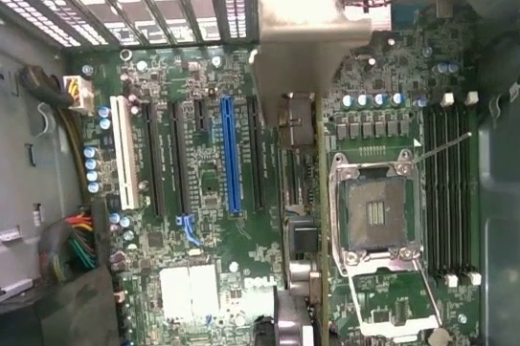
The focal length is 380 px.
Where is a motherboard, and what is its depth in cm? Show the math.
Location: (186, 164)
Edges: (110, 229), (477, 182)
Size in pixels = sqrt((477 - 110)^2 + (229 - 182)^2) = 370 px
Physical size: about 30.3 cm
Distance = focal length * physical size / size in pixels = 380 * 30.3 / 370 = 31.1 cm
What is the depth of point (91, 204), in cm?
28.4
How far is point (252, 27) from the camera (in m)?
0.269
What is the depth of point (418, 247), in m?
0.318
